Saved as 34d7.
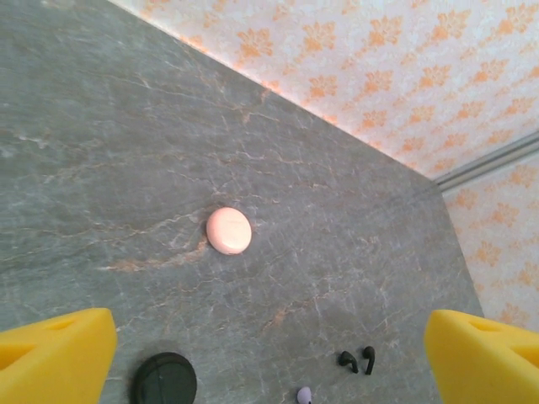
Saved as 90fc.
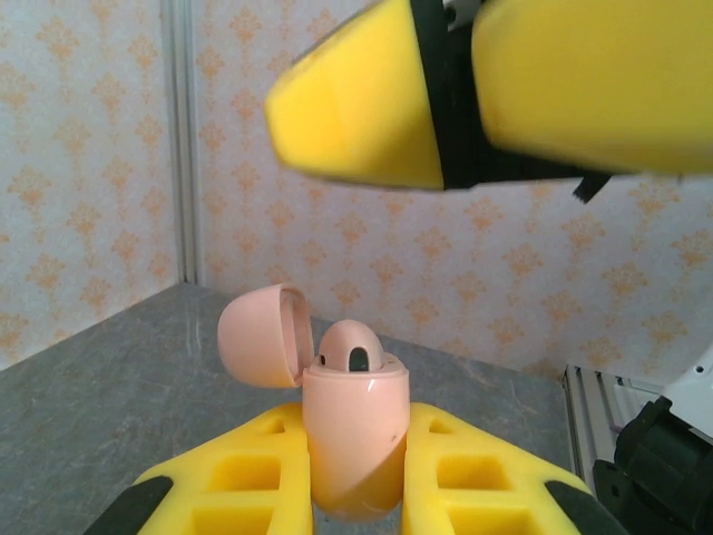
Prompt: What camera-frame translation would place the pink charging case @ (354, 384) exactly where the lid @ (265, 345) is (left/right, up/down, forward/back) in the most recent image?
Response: 1.6cm left, then 0.5cm up, then 0.5cm forward

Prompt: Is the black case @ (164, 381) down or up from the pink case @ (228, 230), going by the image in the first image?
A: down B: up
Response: A

